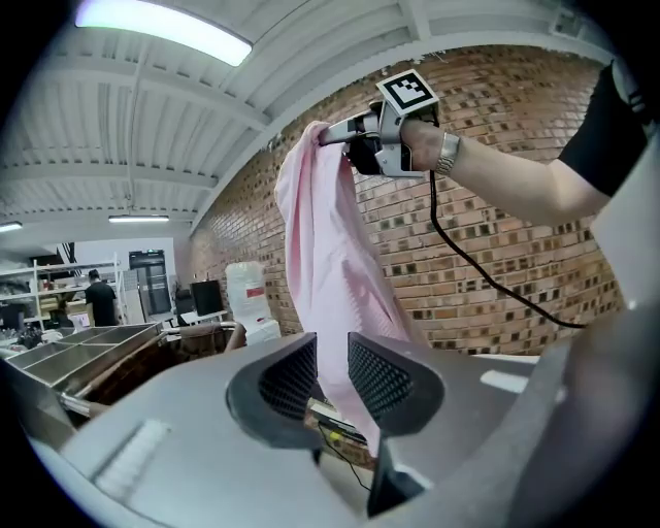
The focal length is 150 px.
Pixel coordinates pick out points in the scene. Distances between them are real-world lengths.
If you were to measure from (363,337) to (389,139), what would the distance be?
9.06 inches

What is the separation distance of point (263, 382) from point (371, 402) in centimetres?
7.3

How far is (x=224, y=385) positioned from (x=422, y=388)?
77mm

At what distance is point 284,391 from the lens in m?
0.067

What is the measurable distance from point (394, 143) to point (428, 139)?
0.172ft

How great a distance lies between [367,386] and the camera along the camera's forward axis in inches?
3.34

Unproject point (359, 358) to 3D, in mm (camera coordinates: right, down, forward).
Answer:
(19, 68, 95)

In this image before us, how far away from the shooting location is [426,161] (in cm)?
18.0

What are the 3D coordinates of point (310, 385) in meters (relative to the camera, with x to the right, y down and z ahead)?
(-0.015, 0.090, 0.093)

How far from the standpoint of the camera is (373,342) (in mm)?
90

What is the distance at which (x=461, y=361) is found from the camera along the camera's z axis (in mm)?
54

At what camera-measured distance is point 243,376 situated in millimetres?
51

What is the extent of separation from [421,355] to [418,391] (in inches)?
1.03

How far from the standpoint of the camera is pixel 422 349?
7.4cm

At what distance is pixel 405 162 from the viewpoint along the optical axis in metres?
0.183

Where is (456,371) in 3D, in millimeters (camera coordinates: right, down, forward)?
(54, 49, 48)

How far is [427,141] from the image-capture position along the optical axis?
16.6cm
